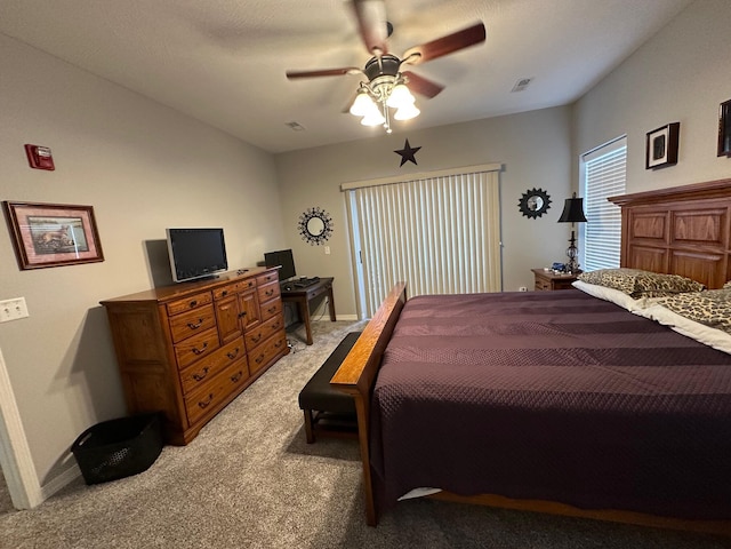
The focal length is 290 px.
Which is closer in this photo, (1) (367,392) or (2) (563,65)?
(1) (367,392)

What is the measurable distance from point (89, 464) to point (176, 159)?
2495 mm

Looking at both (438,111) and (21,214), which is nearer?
(21,214)

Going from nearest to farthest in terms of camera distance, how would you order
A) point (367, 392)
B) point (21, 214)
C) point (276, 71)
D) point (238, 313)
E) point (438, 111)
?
point (367, 392) < point (21, 214) < point (276, 71) < point (238, 313) < point (438, 111)

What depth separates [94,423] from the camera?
2033 millimetres

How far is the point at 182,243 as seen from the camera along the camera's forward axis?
2.54 m

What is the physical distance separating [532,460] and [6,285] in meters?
2.80

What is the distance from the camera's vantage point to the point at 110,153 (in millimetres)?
2229

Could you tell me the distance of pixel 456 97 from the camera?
3.08 m

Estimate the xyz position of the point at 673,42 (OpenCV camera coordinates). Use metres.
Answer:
(2.20, -1.66, 2.10)

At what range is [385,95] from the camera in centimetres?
194

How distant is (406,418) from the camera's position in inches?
49.4

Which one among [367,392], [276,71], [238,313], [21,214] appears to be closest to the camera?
[367,392]

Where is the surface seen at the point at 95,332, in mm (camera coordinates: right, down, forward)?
(-1890, 404, 2049)

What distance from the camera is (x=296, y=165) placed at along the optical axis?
4.48 m

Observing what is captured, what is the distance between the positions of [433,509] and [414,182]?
3680 mm

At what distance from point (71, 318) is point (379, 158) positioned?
368cm

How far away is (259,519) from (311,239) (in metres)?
3.64

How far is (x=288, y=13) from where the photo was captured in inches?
66.9

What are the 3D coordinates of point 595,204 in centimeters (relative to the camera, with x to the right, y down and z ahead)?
(262, -80, 334)

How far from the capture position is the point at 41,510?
5.47 feet

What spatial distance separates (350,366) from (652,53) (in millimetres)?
3285
